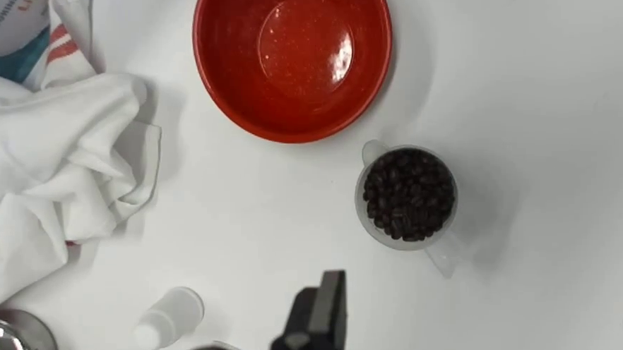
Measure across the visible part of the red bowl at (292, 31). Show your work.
Real size ≈ 15.9 cm
Opposite edges: (196, 59), (389, 59)
Size in the image = 389 - 196 = 193 px
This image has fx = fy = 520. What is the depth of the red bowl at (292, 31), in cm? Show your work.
Depth = focal length · real size / size in the image = 520 · 15.9 / 193 = 42.8 cm
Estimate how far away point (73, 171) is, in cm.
46.9
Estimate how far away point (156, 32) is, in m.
0.479
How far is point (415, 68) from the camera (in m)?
0.464
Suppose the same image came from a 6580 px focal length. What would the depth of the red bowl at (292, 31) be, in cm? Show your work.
Depth = focal length · real size / size in the image = 6580 · 15.9 / 193 = 542.1 cm
